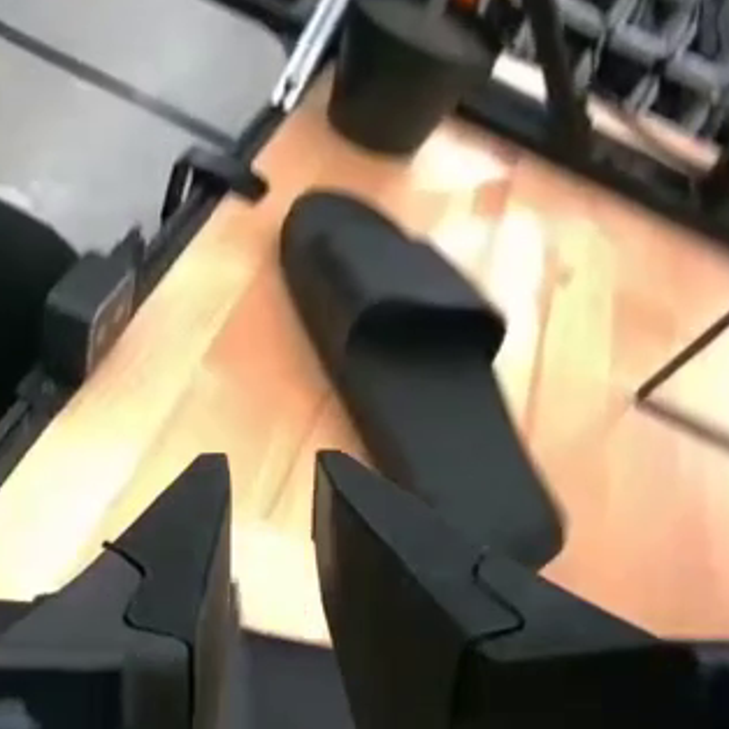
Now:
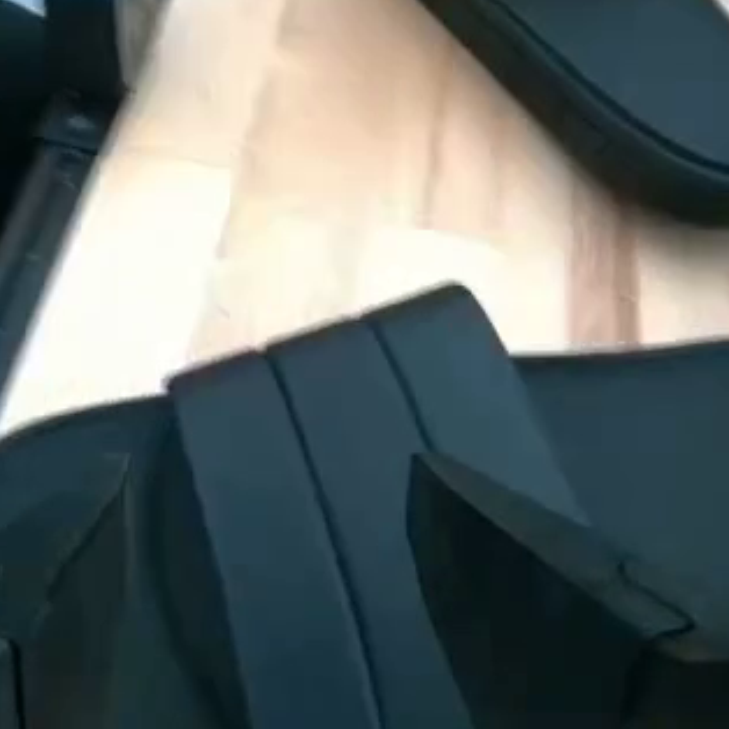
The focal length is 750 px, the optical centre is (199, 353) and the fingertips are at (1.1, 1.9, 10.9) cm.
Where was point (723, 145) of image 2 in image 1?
[473, 518]
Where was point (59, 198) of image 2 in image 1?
[15, 434]
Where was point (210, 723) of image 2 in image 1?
out of view
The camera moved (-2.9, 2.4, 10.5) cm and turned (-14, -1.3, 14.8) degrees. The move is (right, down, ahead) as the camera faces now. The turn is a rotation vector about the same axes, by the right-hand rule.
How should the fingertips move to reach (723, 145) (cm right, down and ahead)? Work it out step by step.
Same point in image 1: (473, 518)
Lens distortion: small
Corrected for the turn = (473, 518) rotated by (14, 1.3, -14.8) degrees = (499, 258)
Parallax in x = 499 - 723 = -224 px
Pixels from centre = 499 - 199 = 300 px
Depth = (focal length × move right - pixels from centre × move ahead) / parallax = (750 × (-2.9) - 300 × 10.5) / (-224) = (-2175 - 3150) / (-224) = -5325 / (-224) = 23.8 cm
Right of the camera ≈ 16.9 cm
Down from the camera ≈ -6.7 cm
Offset = (right, down, depth) - fingertips = (16.9, -6.7, 23.8) - (1.1, 1.9, 10.9) = (15.8, -8.6, 12.9) cm
Between the fingers? no
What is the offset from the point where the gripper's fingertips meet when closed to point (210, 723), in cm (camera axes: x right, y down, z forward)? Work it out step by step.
Same point in image 1: out of view, so can't triangulate
Depth by eye ≈ 17.0 cm
Right of the camera = (x - centre x) × depth / focal length = (210 - 199) × 17.0 / 750 = 0.2 cm
Down from the camera = (y - centre y) × depth / focal length = (723 - 353) × 17.0 / 750 = 8.4 cm
Offset = (right, down, depth) - fingertips = (0.2, 8.4, 17.0) - (1.1, 1.9, 10.9) = (-0.9, 6.5, 6.1) cm
Between the fingers? no
